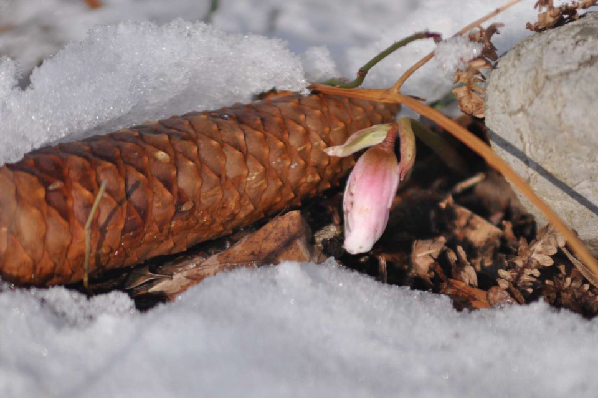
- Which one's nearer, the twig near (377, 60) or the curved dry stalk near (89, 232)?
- The curved dry stalk
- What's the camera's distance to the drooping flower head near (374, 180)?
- 18.2 cm
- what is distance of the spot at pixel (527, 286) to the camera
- 18.6 cm
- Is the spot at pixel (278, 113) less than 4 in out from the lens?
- Nope
